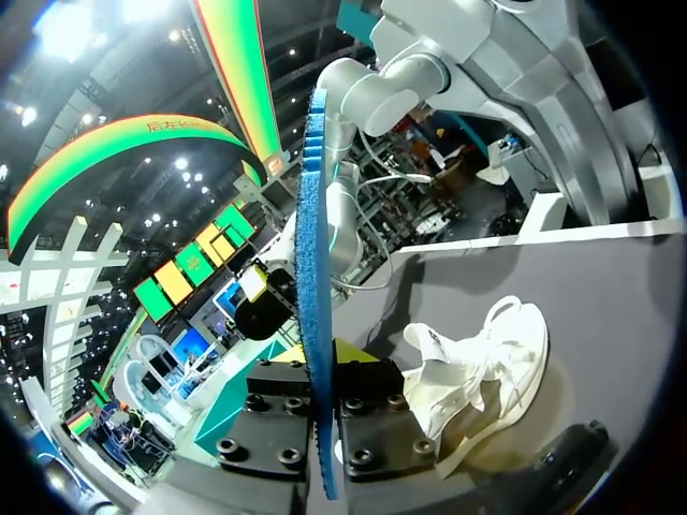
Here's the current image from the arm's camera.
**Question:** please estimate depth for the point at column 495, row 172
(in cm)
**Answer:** Somewhere near 172.4 cm.

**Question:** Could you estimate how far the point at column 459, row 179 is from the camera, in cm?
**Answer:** Looks like 316.8 cm.

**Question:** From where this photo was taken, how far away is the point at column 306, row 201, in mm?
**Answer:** Approximately 65 mm.

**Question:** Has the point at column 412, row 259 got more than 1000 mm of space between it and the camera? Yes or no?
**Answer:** no

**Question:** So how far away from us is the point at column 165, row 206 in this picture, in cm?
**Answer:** It's about 448.8 cm away.

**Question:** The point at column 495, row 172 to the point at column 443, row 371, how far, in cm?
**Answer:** Close to 235.2 cm.

